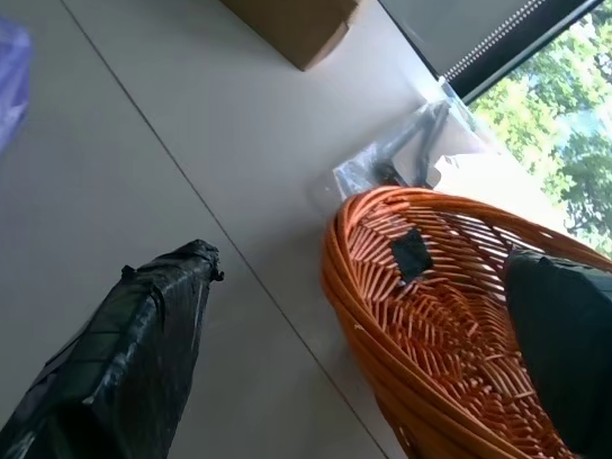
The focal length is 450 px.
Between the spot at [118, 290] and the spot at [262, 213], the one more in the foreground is the spot at [118, 290].
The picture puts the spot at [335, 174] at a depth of 37 cm.
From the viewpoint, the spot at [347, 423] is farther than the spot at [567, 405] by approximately 18 cm.
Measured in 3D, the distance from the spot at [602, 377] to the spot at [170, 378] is 7 cm.
